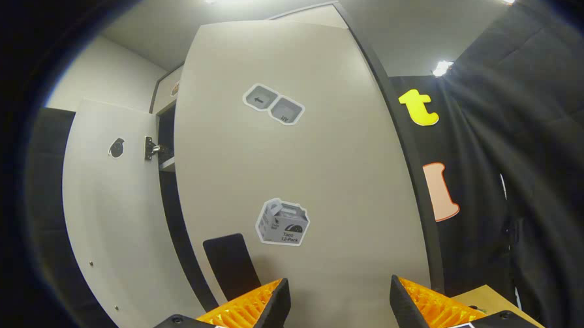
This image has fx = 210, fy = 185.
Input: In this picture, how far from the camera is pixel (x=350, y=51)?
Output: Its depth is about 26.6 cm.
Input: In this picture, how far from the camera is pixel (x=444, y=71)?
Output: Its depth is about 98.7 cm.
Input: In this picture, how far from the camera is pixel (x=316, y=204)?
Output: Its depth is about 22.1 cm.
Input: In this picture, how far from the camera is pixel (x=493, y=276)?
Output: Its depth is about 49.4 cm.
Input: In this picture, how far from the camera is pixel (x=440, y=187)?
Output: Its depth is about 79.3 cm.
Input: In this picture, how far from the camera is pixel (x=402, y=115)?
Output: Its depth is about 22.9 cm.
